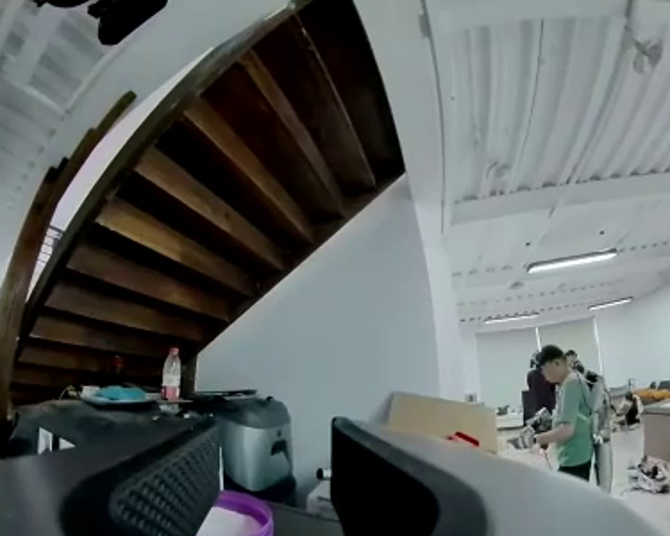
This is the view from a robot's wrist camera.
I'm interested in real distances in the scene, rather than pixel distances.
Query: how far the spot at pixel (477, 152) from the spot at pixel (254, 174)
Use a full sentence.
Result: The spot at pixel (477, 152) and the spot at pixel (254, 174) are 1.53 m apart.
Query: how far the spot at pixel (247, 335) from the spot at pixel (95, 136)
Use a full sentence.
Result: The spot at pixel (247, 335) and the spot at pixel (95, 136) are 1.50 m apart.
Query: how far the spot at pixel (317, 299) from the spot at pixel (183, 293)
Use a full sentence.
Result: The spot at pixel (317, 299) and the spot at pixel (183, 293) are 0.84 m apart.
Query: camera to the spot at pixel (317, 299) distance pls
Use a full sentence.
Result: The z-distance from the camera to the spot at pixel (317, 299) is 1.73 m.
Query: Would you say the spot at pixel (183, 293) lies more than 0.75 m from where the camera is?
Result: Yes.
